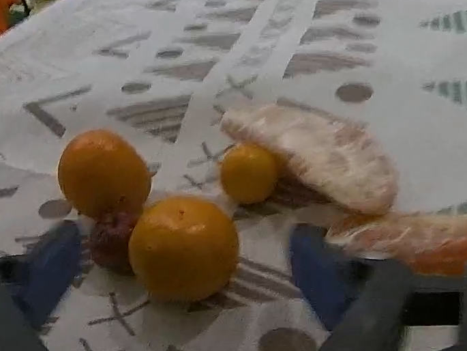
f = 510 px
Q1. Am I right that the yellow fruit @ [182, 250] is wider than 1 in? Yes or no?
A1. yes

